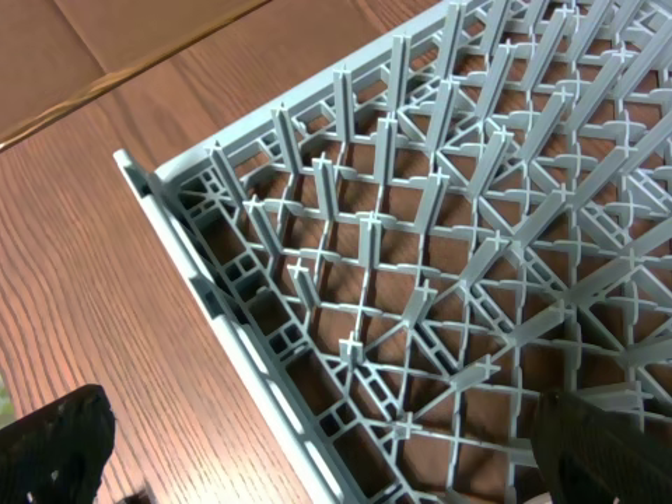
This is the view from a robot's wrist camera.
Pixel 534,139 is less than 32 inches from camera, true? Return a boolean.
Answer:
true
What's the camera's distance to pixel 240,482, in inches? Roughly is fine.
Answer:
about 12 inches
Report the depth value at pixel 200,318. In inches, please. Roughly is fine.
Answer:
about 14 inches
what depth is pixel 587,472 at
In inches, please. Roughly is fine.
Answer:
about 3 inches
